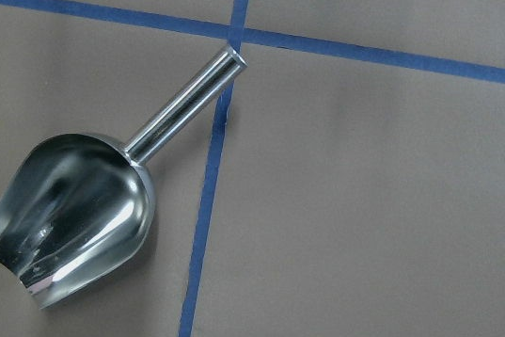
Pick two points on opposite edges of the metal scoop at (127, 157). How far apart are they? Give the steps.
Actual size ≈ 22.7 cm
Edges: (14, 273), (233, 50)
Size in pixels = √((233 − 14)² + (273 − 50)²) = 313 px
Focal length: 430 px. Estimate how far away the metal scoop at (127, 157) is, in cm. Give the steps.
Distance from the camera = focal length × actual size ÷ size in pixels = 430 × 22.7 ÷ 313 = 31.2 cm
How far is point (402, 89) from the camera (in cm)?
32.3
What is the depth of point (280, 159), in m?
0.33
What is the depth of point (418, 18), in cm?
31.8
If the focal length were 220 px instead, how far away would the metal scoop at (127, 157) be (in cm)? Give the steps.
Distance from the camera = focal length × actual size ÷ size in pixels = 220 × 22.7 ÷ 313 = 16.0 cm
